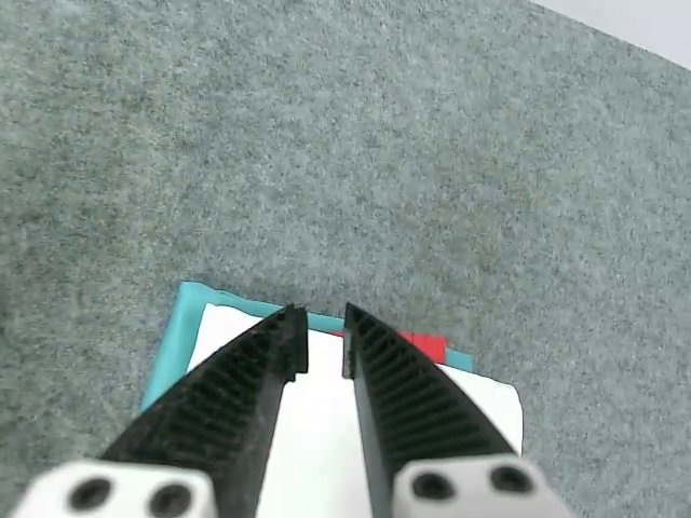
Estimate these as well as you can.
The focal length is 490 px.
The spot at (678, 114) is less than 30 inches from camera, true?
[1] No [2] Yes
2
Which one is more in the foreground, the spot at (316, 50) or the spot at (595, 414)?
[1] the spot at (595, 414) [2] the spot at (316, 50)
2
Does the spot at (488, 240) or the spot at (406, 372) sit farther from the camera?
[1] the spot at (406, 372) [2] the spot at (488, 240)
2
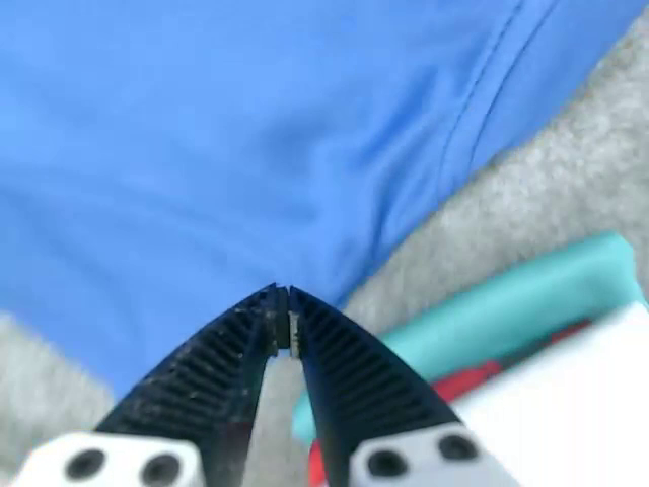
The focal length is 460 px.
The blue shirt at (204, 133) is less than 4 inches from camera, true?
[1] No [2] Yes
1
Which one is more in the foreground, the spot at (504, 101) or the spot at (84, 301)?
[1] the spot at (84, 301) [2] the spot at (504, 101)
2
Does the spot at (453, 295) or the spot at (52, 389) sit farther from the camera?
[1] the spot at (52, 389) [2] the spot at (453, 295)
1
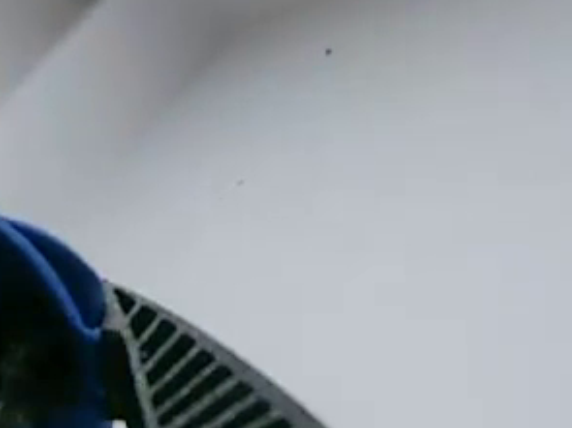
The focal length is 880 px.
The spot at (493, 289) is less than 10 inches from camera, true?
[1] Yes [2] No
2
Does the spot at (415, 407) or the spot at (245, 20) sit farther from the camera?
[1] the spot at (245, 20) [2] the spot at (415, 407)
1
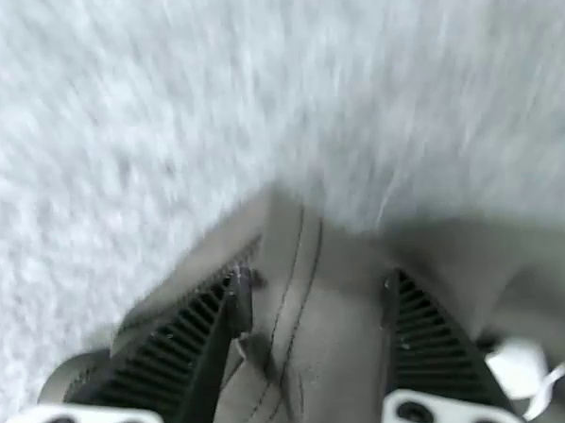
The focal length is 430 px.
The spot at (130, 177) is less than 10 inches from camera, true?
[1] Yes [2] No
1
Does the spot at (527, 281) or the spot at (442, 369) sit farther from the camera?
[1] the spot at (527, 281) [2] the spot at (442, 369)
1
